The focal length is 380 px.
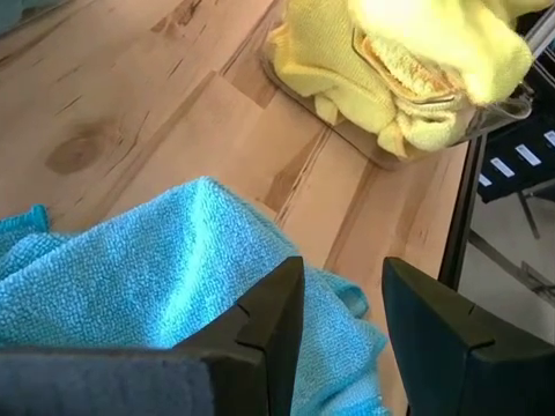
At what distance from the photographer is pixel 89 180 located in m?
0.206

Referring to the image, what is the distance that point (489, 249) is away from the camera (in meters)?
1.601

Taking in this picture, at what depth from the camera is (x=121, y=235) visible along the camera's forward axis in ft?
0.582

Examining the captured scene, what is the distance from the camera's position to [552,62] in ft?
1.511

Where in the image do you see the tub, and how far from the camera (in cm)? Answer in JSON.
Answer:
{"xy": [334, 69], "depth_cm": 24.0}

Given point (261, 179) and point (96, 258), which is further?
point (261, 179)

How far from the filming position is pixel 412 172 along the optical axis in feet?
1.026

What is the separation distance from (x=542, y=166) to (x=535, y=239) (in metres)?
1.568

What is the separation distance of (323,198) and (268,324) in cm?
20.2

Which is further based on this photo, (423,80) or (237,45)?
(237,45)

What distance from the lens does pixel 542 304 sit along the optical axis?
1.643 metres

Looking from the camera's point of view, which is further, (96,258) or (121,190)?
(121,190)

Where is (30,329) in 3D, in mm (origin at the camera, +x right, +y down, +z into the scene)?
(-98, 49, 158)

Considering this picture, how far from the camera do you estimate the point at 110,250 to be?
17.4 centimetres

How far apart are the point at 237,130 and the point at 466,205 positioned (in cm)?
22.0

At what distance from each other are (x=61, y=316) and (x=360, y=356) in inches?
5.77

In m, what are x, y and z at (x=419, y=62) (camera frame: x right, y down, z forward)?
(0.081, -0.083, 0.208)

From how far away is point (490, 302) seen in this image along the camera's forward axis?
4.917 feet
